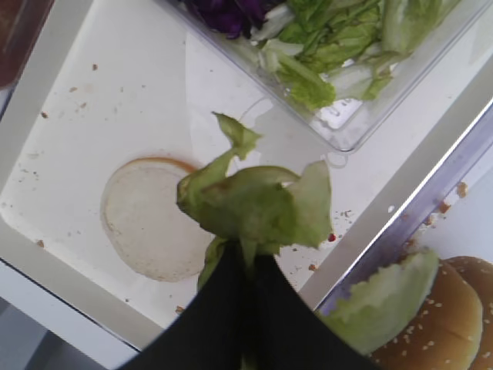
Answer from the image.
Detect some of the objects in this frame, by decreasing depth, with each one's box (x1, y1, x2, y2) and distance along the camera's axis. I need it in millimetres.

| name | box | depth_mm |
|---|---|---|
| clear plastic container | [159, 0, 493, 153] | 254 |
| brown plastic container | [0, 0, 54, 89] | 238 |
| chopped green lettuce | [327, 49, 401, 100] | 237 |
| chopped green lettuce | [251, 3, 294, 41] | 230 |
| sesame burger bun | [371, 261, 482, 370] | 187 |

